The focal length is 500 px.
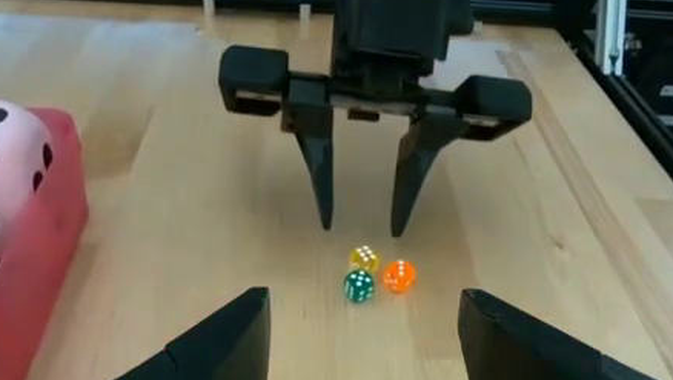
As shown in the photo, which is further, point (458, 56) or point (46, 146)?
point (458, 56)

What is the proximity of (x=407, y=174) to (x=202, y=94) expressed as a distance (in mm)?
215

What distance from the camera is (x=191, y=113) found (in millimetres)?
406

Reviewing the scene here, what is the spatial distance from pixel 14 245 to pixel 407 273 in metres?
0.201

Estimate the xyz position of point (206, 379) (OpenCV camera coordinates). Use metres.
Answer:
(-0.017, 0.025, 0.063)

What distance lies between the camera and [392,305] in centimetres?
28.4

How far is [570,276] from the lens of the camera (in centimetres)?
31.9

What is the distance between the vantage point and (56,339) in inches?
9.50

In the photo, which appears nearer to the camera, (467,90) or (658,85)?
(467,90)

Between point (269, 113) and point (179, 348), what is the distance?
242 mm

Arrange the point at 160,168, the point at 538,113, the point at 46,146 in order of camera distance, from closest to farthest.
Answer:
1. the point at 46,146
2. the point at 160,168
3. the point at 538,113

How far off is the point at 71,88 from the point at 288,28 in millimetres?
228

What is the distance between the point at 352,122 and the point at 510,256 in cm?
17.0

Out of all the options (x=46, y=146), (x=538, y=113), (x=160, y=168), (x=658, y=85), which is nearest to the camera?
(x=46, y=146)

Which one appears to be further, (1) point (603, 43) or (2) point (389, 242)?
(1) point (603, 43)

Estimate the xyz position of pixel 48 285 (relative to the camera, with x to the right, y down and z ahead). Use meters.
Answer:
(-0.149, 0.049, 0.247)

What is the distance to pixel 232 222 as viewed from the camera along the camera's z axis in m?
0.319

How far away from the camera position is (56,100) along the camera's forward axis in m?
0.399

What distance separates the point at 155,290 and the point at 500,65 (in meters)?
0.411

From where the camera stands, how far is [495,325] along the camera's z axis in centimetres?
8.7

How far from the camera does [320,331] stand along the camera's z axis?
265 millimetres

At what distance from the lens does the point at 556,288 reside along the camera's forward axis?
1.015 ft

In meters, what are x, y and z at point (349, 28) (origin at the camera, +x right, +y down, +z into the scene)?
(0.007, -0.084, 0.268)
